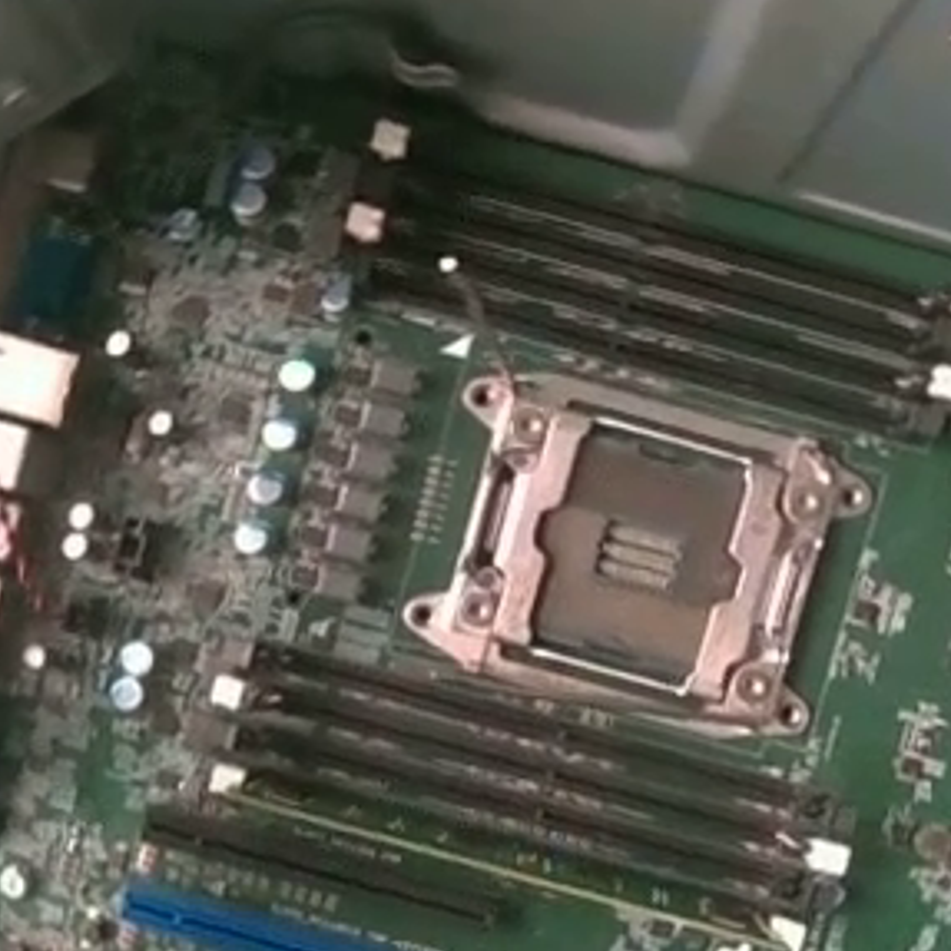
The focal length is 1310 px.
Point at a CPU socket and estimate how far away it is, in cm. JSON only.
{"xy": [647, 535], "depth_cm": 32.3}
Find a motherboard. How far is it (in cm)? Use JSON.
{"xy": [505, 568], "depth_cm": 32.1}
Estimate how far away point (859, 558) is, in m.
0.325
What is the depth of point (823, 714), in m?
0.326
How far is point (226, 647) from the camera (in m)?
0.308
